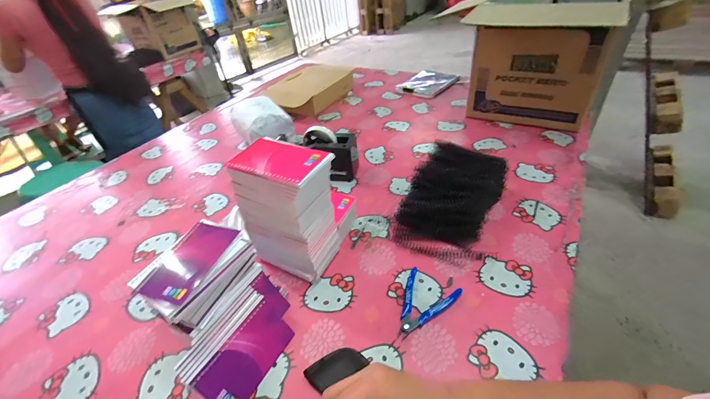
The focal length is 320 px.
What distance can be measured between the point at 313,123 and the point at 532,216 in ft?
2.239

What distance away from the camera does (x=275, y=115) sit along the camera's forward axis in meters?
0.846

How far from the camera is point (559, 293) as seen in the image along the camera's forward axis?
1.591 ft

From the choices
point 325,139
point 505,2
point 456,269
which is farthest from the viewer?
point 505,2

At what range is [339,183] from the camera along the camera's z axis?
0.756 m

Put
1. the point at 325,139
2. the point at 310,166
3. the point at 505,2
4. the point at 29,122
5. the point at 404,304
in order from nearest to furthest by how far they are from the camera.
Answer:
the point at 310,166
the point at 404,304
the point at 325,139
the point at 505,2
the point at 29,122

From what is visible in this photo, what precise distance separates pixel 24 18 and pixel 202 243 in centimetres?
152.0

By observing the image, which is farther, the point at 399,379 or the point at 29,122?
the point at 29,122

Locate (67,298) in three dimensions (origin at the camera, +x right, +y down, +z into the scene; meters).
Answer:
(-0.520, 0.178, 0.570)

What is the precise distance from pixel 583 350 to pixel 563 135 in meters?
0.930

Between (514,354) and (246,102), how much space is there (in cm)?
88.9

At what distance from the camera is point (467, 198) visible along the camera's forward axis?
1.923ft

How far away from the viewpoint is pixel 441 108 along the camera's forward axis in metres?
1.033

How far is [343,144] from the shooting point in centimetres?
71.5

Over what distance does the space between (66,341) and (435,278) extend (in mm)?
609

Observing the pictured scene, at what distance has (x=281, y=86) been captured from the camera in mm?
1136

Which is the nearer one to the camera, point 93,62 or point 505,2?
point 505,2

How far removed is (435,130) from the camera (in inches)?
35.99

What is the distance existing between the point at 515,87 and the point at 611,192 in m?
1.356

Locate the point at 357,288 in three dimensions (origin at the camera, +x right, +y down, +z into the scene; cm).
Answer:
(0.3, 14.9, 53.0)

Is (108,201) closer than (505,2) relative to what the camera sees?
Yes

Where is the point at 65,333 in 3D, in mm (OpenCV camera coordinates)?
(-477, 220, 520)

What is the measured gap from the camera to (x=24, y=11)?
3.989 ft
